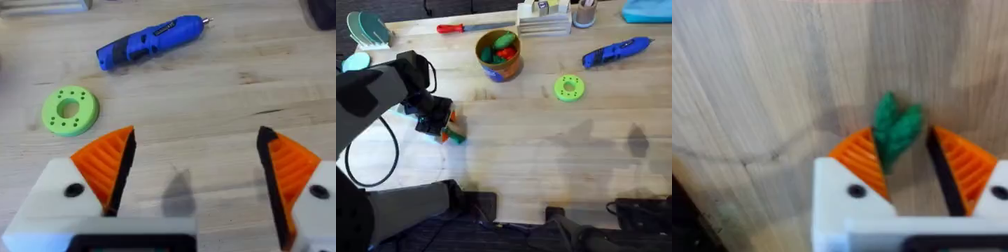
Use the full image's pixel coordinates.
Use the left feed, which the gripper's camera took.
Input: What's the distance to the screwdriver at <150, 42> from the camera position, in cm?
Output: 45.5 cm, roughly.
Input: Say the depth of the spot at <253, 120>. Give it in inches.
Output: 16.9 in, roughly.
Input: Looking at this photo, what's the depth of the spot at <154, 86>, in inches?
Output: Approximately 18.4 in.
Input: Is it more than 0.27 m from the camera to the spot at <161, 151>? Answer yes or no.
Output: Yes.
